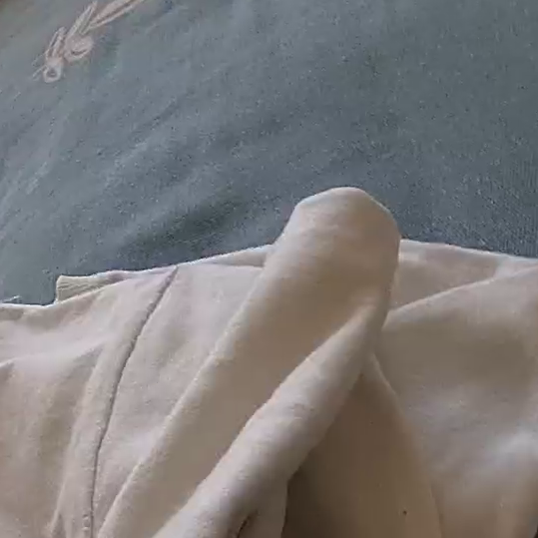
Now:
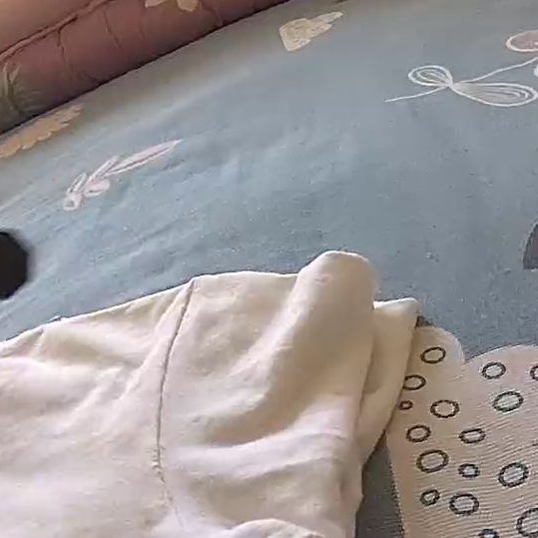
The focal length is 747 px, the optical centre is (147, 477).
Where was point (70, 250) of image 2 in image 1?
[61, 141]
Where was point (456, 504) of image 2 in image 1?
out of view
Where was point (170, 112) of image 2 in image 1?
out of view
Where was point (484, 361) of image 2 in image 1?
out of view
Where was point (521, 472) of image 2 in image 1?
out of view
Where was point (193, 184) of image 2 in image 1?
[199, 35]
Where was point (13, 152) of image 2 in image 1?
out of view
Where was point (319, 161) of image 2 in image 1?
out of view
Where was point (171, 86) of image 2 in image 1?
out of view
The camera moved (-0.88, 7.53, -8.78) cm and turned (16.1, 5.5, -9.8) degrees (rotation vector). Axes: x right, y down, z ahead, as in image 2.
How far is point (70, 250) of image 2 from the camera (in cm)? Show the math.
Same point in image 1: (61, 141)
Lens distortion: too large to triangulate
Estimated depth ≈ 49.6 cm
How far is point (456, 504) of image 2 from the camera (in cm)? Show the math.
Same point in image 1: out of view, so can't triangulate
Estimated depth ≈ 19.6 cm
